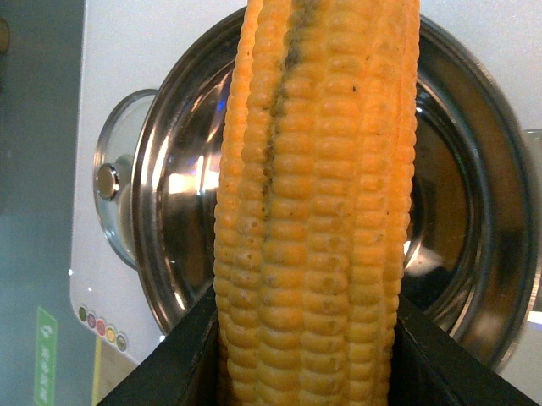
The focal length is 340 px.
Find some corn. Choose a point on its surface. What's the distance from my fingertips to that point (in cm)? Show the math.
Where the fingertips would meet: at (297, 282), depth ≈ 10.0 cm
Corn: at (317, 169), depth ≈ 6.7 cm
Forward = object depth - fingertip depth = 6.7 - 10.0 = -3.3 cm
Right of the fingertips ≈ 0.1 cm
Down from the fingertips ≈ -3.0 cm
Straight-line distance = sqrt(forward^2 + right^2 + down^2) = sqrt((-3.3)^2 + 0.1^2 + (-3.0)^2) = 4.5 cm
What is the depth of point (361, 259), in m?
0.068
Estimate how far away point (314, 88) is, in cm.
6.7
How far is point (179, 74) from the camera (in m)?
0.215
